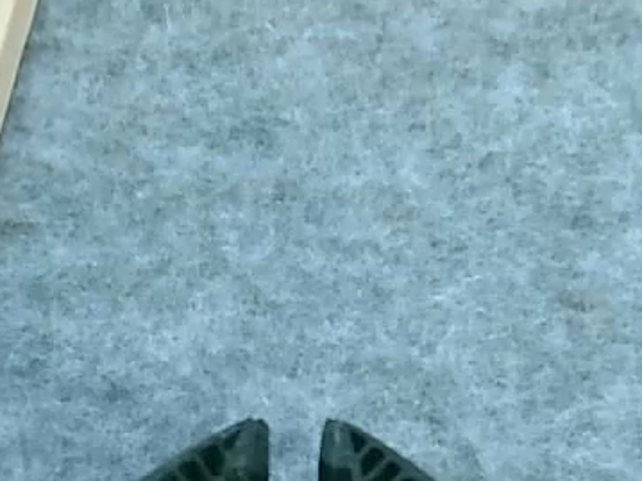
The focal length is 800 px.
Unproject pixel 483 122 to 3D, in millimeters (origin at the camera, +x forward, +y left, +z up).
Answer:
(172, -34, 25)

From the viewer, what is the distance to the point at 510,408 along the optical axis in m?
0.15

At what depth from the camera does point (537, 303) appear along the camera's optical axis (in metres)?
0.16

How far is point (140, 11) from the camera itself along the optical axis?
185 millimetres

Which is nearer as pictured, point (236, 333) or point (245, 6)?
point (236, 333)

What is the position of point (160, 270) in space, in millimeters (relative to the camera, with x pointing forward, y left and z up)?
(163, 33, -6)

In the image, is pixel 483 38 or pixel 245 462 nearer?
pixel 245 462

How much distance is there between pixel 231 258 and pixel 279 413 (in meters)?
0.03

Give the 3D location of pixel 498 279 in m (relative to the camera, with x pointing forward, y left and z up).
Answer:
(0.160, -0.035, -0.008)

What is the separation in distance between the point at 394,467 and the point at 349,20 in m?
0.11

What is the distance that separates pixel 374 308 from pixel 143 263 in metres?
0.05

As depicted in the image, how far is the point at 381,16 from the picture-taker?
0.597 feet

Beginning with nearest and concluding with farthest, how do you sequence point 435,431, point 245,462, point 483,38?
point 245,462, point 435,431, point 483,38

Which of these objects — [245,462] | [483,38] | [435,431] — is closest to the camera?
[245,462]

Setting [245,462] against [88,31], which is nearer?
[245,462]

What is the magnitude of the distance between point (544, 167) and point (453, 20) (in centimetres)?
4.0

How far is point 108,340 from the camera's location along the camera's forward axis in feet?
0.52

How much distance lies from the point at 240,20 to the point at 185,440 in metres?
0.09

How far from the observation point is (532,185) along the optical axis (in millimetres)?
166

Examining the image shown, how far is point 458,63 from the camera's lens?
177 millimetres

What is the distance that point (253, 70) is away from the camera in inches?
7.02

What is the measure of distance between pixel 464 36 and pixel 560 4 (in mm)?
23

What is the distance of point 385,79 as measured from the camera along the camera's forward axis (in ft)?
0.58
